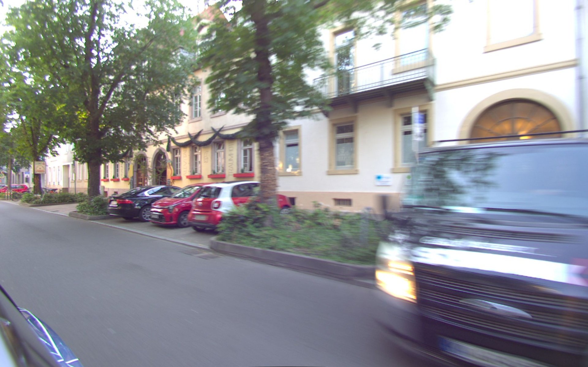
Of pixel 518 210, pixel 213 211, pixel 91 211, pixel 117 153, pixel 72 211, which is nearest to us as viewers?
pixel 518 210

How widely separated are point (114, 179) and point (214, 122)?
1465cm

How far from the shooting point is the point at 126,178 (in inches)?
1017

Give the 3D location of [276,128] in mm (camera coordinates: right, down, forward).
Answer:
(-306, -1246, 7262)

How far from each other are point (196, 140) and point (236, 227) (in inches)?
522

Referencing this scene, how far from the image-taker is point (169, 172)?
843 inches

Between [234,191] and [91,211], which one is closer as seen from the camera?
[234,191]

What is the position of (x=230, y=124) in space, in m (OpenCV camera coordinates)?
(-3.31, -3.17, 17.23)

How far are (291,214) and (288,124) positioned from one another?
335 centimetres

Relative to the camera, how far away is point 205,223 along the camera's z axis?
8862 mm

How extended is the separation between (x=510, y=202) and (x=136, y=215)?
11.9 meters

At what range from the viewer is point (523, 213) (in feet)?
7.77

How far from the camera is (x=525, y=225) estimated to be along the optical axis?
2304 millimetres

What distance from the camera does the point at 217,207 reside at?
887 centimetres

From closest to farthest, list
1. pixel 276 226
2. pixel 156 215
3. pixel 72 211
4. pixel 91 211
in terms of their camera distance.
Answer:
pixel 276 226 → pixel 156 215 → pixel 91 211 → pixel 72 211

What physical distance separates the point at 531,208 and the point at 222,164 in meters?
17.1

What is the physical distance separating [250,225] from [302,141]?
24.3ft

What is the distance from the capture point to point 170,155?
70.8ft

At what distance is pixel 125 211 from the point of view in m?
11.5

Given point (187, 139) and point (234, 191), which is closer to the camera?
point (234, 191)

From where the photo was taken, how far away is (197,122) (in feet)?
63.4

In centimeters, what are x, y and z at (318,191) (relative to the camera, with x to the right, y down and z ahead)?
(126, 40, 1329)

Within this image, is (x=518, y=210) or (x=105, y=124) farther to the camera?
(x=105, y=124)
